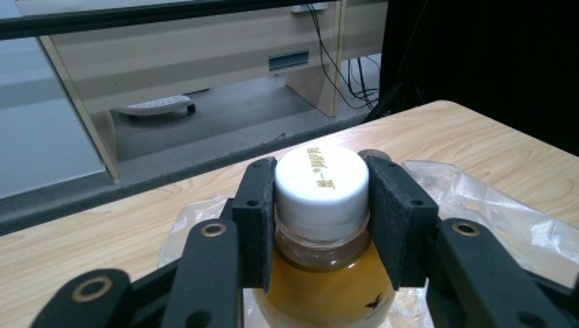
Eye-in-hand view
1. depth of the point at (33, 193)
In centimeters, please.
Approx. 122.6 centimeters
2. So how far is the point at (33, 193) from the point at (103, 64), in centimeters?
Approx. 63.1 centimeters
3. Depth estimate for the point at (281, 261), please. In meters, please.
Approx. 0.087 meters
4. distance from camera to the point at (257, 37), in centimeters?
Approx. 129.7 centimeters
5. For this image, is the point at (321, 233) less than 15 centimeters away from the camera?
Yes
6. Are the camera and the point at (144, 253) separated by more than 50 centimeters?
No
